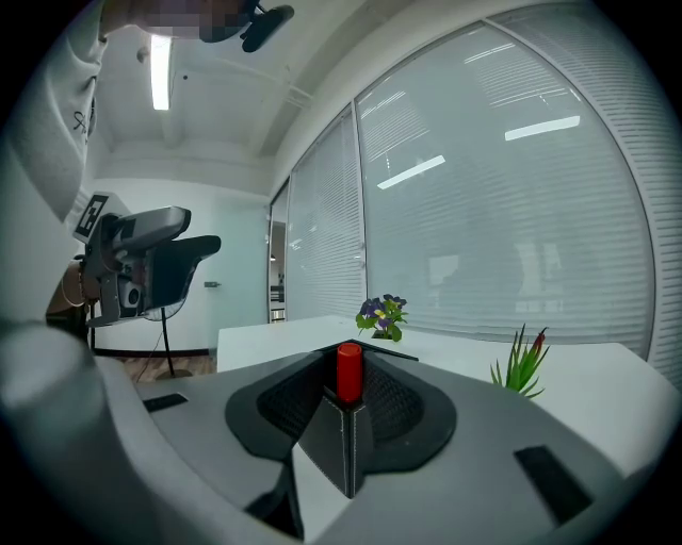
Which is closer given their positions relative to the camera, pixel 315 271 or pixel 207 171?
pixel 315 271

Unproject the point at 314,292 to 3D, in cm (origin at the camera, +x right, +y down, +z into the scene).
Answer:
(-19.1, 12.8, 113.8)

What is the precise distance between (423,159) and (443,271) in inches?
18.20

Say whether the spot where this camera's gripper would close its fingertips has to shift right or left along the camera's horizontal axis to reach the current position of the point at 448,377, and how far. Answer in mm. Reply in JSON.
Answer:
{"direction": "right", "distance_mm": 60}

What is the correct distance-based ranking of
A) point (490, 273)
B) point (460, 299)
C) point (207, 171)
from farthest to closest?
point (207, 171), point (460, 299), point (490, 273)

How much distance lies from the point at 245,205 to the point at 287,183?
2.688 feet

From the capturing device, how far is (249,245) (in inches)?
85.46

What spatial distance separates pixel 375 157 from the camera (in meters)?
0.728

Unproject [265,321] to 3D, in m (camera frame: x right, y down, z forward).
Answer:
(-1.146, 0.722, 2.259)

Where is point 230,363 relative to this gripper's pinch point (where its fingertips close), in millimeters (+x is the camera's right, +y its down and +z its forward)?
(-241, 147, 186)

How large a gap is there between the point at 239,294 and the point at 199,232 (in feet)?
3.376

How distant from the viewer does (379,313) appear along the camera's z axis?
32.9cm

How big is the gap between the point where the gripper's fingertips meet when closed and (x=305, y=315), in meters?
1.206

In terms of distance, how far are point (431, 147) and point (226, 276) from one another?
248.1 cm

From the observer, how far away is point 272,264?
233.8 centimetres

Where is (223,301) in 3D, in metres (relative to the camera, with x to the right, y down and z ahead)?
(-1.612, 0.373, 1.895)

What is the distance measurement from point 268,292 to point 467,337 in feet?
7.874

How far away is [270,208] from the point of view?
237.8 cm

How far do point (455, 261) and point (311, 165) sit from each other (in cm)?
142.6

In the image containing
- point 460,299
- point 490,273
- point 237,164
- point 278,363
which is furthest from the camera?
point 237,164

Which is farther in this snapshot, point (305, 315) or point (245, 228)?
point (245, 228)

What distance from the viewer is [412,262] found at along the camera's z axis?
0.588 metres

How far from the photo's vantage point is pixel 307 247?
4.100 ft

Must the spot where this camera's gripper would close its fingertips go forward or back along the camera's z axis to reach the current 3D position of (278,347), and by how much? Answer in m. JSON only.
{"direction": "forward", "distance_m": 0.313}

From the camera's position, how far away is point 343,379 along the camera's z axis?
0.090 metres

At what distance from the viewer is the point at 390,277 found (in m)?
0.666
